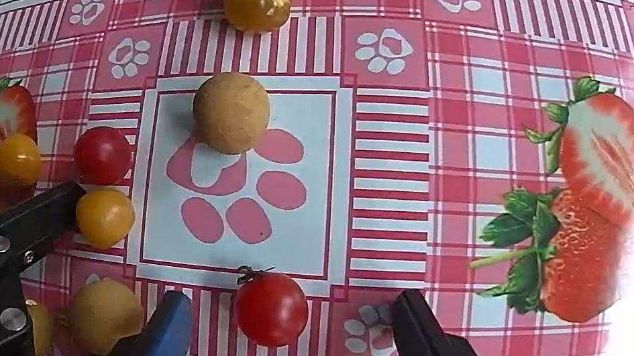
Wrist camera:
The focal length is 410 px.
**Quick one: is the brown fruit at (232, 112) under 0.013 meters wide? Answer in JSON.**
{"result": false}

**how wide the red tomato at (270, 308) is (m)? Answer in JSON.**
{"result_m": 0.022}

